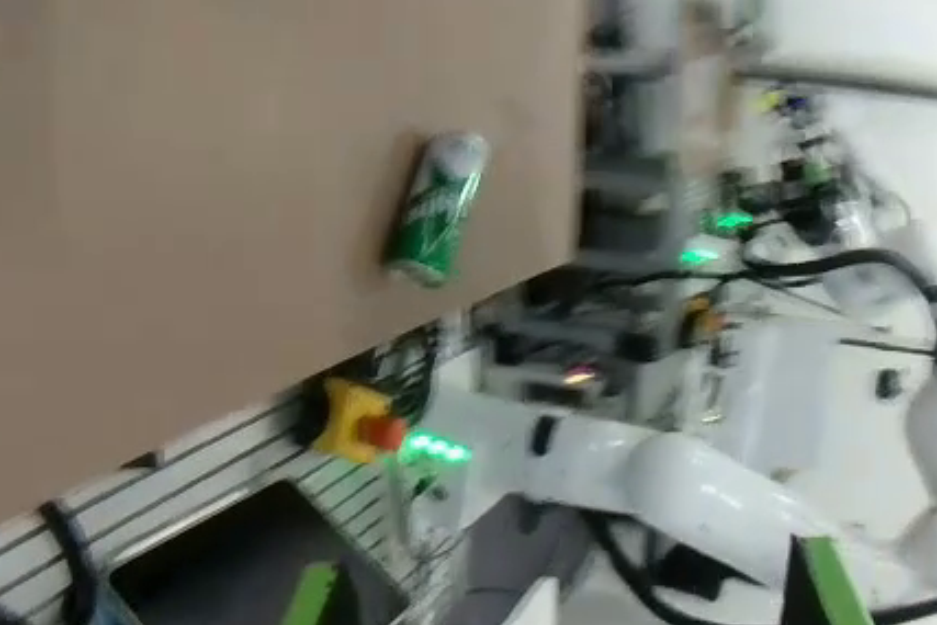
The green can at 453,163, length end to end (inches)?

5.2

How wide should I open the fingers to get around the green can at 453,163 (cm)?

5.2

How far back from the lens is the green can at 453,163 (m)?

0.660

